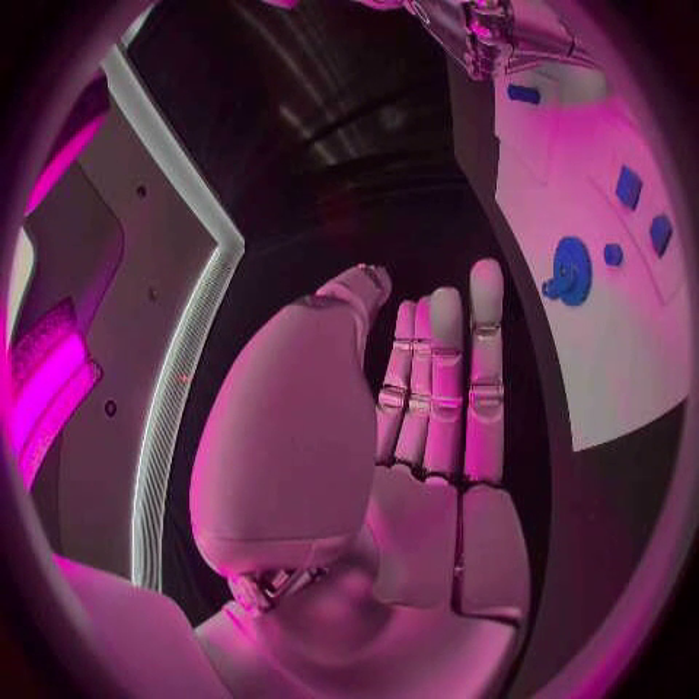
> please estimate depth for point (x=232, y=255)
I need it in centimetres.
The camera is 133.0 centimetres from point (x=232, y=255).
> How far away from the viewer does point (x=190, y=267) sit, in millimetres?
The camera is 1090 millimetres from point (x=190, y=267).
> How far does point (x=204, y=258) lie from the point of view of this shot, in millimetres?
Depth: 1172 millimetres.
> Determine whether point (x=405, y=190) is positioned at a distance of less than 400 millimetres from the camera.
no
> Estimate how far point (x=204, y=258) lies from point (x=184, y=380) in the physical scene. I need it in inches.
The distance is about 29.0 inches.
